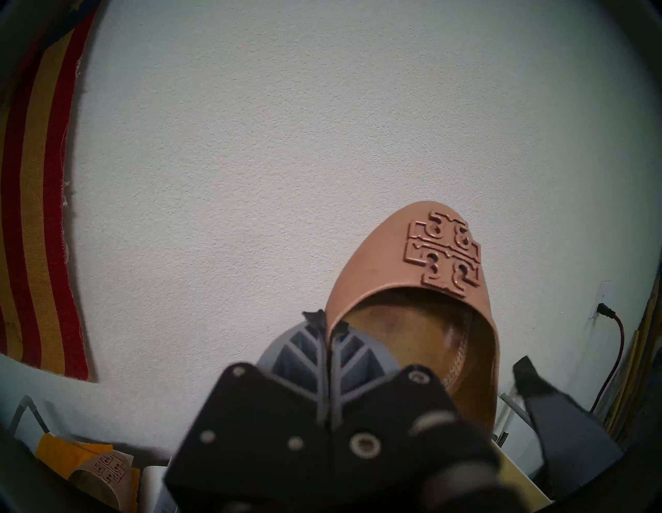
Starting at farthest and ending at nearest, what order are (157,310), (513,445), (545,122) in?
(513,445)
(545,122)
(157,310)

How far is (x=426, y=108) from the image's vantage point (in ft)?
1.036

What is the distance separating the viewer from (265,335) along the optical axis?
1.149 ft

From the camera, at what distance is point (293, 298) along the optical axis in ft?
1.131

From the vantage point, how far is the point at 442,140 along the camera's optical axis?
0.332m

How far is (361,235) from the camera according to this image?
0.343 m

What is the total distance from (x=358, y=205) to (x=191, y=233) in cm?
21.3

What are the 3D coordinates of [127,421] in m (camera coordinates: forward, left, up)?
(0.337, 0.335, -0.276)

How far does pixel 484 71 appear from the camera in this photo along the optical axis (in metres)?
0.318

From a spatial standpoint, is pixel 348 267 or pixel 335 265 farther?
pixel 335 265

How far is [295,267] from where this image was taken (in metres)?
0.334

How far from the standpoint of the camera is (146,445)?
0.356 m

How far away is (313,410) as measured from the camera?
6.9 cm

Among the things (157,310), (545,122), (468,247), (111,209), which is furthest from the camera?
(545,122)

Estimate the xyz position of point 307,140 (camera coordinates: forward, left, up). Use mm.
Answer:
(295, 26, 137)

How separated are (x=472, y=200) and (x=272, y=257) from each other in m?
0.308

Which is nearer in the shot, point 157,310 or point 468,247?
point 468,247

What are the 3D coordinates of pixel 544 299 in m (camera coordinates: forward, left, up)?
(0.476, -0.458, -0.095)

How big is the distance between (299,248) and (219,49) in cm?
25.3

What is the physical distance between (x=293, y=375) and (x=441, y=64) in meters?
0.406

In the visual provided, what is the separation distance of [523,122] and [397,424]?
495 millimetres

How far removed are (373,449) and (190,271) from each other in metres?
0.313

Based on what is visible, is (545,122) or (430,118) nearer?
(430,118)
